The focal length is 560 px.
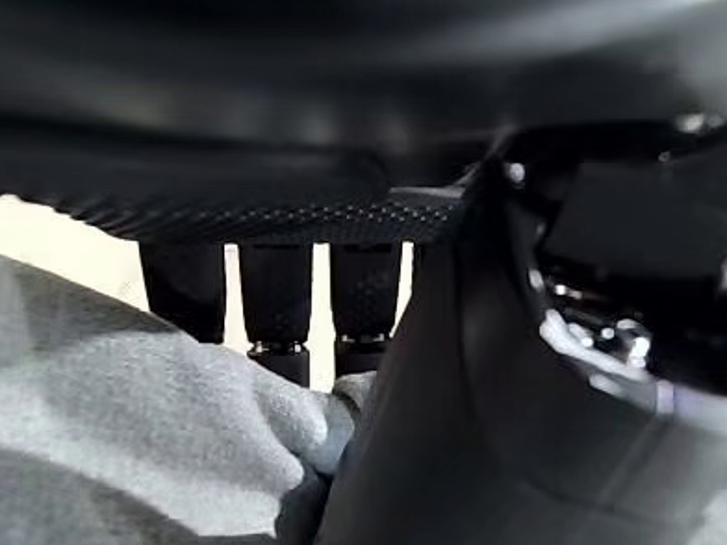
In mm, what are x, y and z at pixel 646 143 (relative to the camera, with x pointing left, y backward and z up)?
(-30, -63, 14)

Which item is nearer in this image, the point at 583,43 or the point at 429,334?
the point at 583,43

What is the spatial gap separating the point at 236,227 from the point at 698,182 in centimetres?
5.6

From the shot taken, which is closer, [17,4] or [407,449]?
[17,4]

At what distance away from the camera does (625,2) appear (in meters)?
0.051

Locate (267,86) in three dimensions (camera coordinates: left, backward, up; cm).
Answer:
(0.9, -5.3, 1.7)

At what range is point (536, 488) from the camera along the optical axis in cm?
6.6

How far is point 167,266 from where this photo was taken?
0.311 ft

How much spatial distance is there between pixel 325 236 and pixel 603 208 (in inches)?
1.48

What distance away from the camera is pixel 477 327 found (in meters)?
0.068

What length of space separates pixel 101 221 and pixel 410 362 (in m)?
0.046

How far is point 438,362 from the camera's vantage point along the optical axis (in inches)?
2.90

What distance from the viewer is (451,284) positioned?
72 mm

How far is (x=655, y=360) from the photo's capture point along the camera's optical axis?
0.068 meters

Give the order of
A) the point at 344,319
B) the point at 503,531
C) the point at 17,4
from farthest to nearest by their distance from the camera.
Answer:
the point at 344,319 → the point at 503,531 → the point at 17,4

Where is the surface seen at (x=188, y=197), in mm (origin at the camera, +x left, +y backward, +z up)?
(20, -63, 8)

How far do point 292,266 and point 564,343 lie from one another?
0.059m

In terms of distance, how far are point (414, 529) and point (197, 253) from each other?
0.054 metres

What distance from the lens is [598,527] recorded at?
0.070m

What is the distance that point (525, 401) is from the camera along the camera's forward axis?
0.065 meters

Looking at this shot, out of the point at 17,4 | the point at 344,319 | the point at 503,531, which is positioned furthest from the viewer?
the point at 344,319

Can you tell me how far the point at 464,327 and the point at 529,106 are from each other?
26mm

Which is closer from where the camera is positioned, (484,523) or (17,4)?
(17,4)
